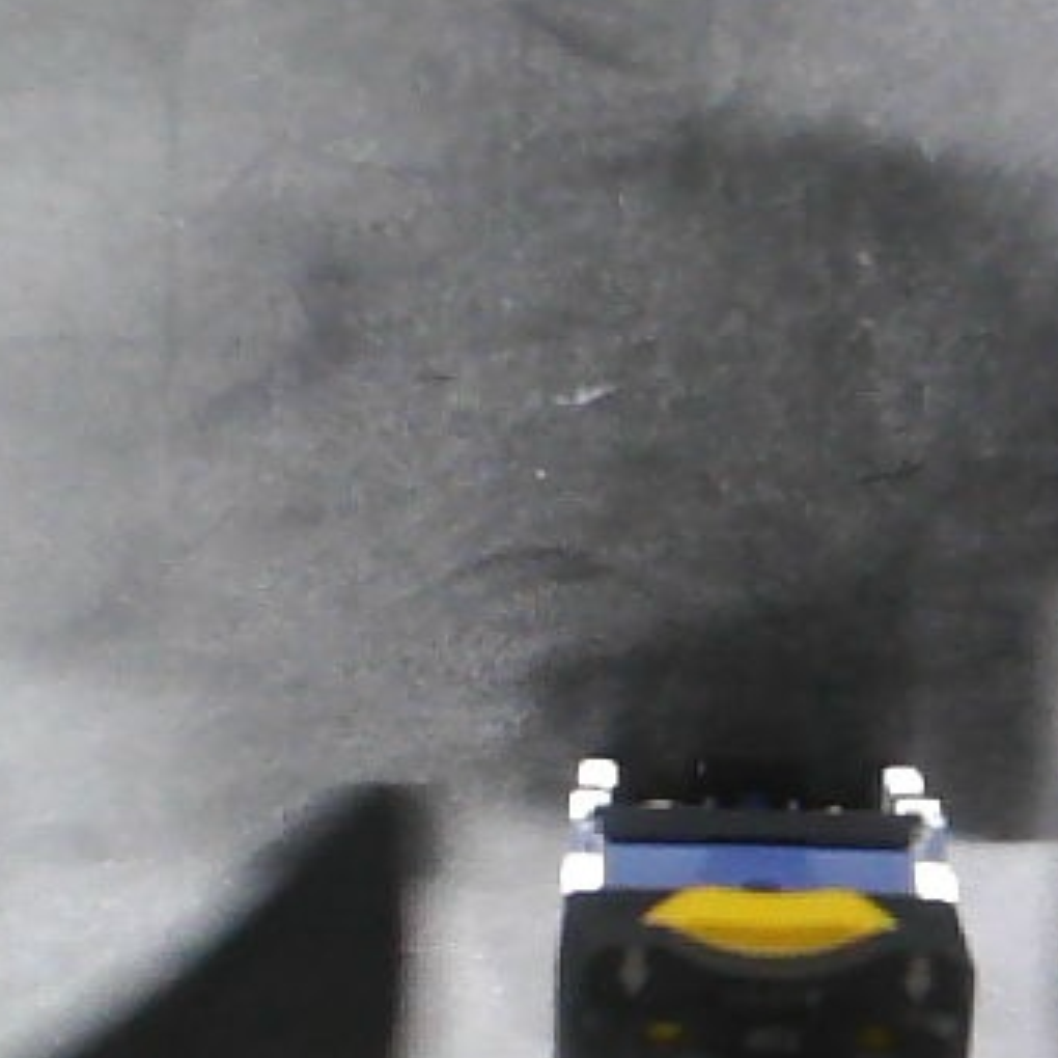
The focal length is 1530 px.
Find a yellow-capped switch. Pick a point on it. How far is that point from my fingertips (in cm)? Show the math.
Where the fingertips would meet: at (751, 896), depth ≈ 12.0 cm
Yellow-capped switch: at (767, 925), depth ≈ 11.1 cm
Ahead = object depth - fingertip depth = 11.1 - 12.0 = -0.9 cm
Right of the fingertips ≈ 0.1 cm
Down from the fingertips ≈ 0.0 cm
Straight-line distance = √(ahead² + right² + down²) = √((-0.9)² + 0.1² + 0.0²) = 0.9 cm
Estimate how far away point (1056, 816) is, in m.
0.140
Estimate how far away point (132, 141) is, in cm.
12.2
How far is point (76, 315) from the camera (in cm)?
12.5
